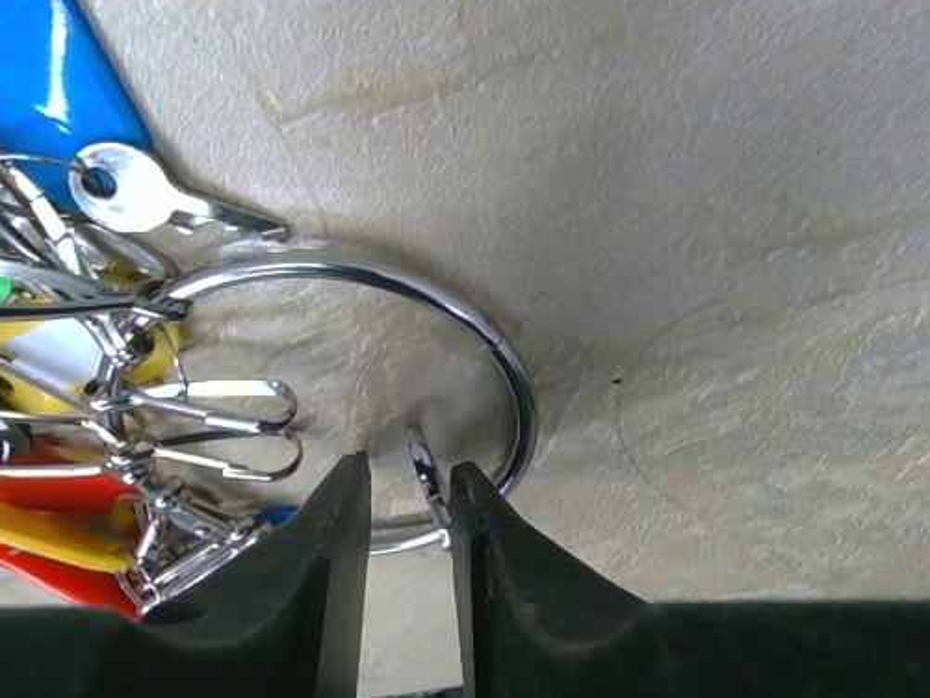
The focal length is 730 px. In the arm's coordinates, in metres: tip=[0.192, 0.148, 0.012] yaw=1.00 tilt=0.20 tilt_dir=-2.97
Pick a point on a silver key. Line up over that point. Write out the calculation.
Silver key: pixel (143, 201)
Going straight down, the gripper lands at: (411, 461)
Offset right in the picture ≈ -0.040 m
Offset up in the picture ≈ 0.061 m
Picture right, in the arm's axes = (cos(yaw), sin(yaw)) = (cos(1.00), sin(1.00)) = (0.540, 0.841)
Picture up, in the arm's axes = (-sin(yaw), cos(yaw)) = (-0.841, 0.540)
Move = offset right × picture right + offset up × picture up = -0.040 × (0.540, 0.841) + 0.061 × (-0.841, 0.540) = (-0.073, -0.001) m
Target = tip + move = (0.192, 0.148) + (-0.073, -0.001) = (0.119, 0.147) m
Length of the move = √((-0.073)² + (-0.001)²) = 0.073 m
Lined up already (within 0.02 m)? 0.073 ≥ 0.02, so no
